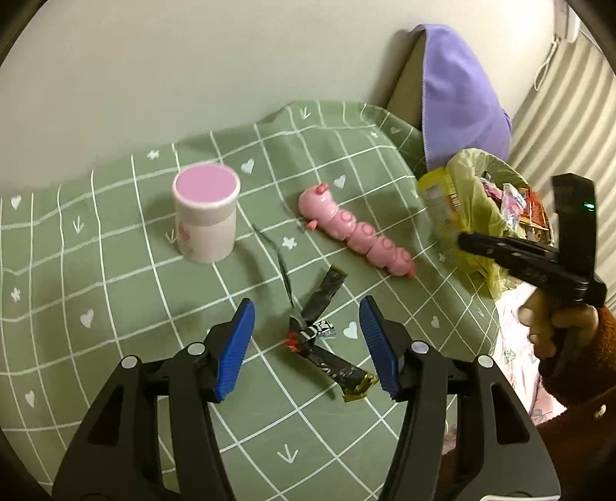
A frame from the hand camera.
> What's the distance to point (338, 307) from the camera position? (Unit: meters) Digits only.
0.223
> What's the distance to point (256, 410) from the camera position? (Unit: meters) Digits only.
0.149
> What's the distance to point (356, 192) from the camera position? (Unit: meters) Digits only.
0.292
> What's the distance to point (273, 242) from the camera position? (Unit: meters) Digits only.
0.240
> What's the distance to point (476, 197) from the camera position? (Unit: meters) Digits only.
0.250
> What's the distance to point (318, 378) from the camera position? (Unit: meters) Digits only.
0.178
